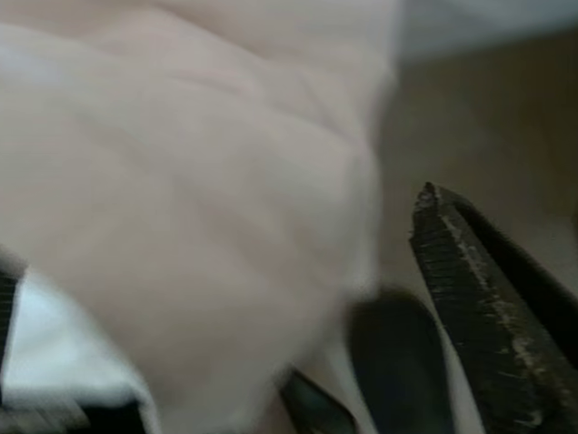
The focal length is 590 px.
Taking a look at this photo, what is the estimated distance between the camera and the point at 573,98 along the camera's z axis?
82.8 centimetres

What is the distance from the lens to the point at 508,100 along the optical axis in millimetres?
823

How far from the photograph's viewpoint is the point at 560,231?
84.8 centimetres

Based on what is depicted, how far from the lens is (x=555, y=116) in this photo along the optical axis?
829 mm

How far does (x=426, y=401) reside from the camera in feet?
2.595

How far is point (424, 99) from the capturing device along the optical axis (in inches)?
32.19

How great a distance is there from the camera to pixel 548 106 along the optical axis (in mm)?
827

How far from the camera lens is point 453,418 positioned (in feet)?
2.623

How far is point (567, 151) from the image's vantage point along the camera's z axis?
2.740 feet
